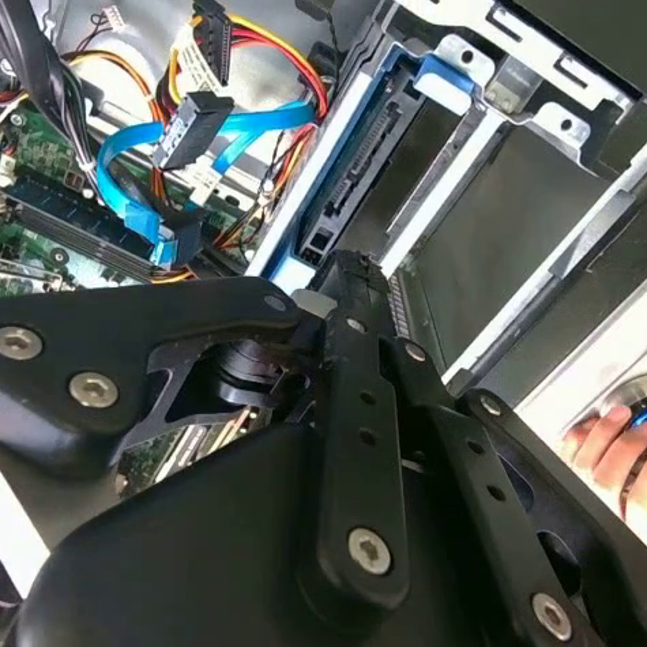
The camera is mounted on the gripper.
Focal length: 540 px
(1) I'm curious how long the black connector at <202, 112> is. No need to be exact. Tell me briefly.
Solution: About 1 in, I think.
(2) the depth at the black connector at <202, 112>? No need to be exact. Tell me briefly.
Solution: Depth: 5 in.
